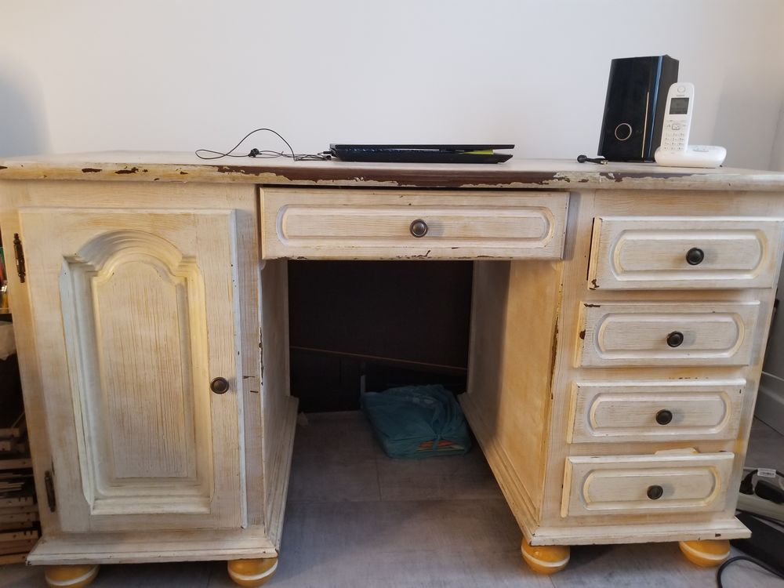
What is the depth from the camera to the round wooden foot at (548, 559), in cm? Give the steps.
Edges: (520, 552), (569, 559)
True span across the line of sight ≈ 9.4 cm
Apparent span = √((569 - 520)² + (559 - 552)²) = 49 px
Focal length ≈ 590 px
Distance from the camera = focal length · true span / apparent span = 590 · 9.4 / 49 = 113.2 cm
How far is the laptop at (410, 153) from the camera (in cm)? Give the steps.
Edges: (330, 154), (512, 154)
True span across the line of sight ≈ 35.3 cm
Apparent span = 512 - 330 = 182 px
Distance from the camera = focal length · true span / apparent span = 590 · 35.3 / 182 = 114.4 cm
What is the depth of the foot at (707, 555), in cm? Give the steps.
Edges: (680, 550), (730, 548)
True span across the line of sight ≈ 9.9 cm
Apparent span = √((730 - 680)² + (550 - 548)²) = 50 px
Distance from the camera = focal length · true span / apparent span = 590 · 9.9 / 50 = 116.8 cm
